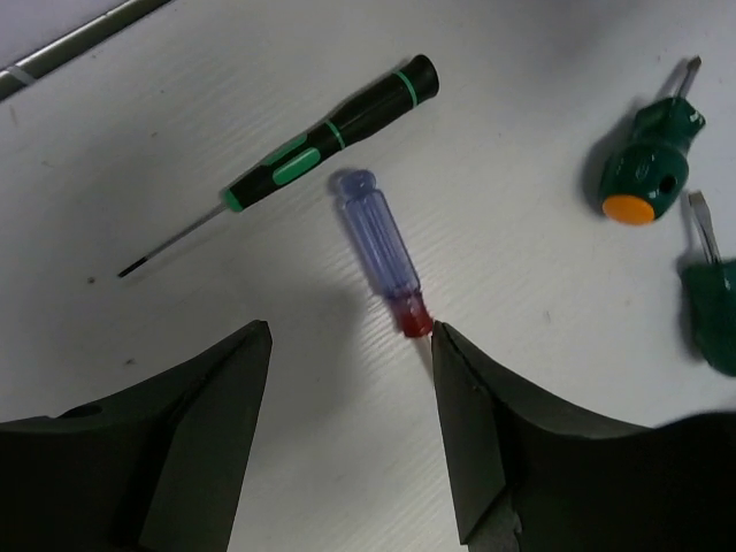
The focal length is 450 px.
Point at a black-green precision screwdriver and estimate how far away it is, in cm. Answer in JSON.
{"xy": [328, 136], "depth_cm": 17.6}
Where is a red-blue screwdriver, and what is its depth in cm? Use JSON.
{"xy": [377, 247], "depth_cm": 18.7}
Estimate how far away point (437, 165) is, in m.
0.20
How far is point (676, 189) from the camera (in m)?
0.20
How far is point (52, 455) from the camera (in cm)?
4.8
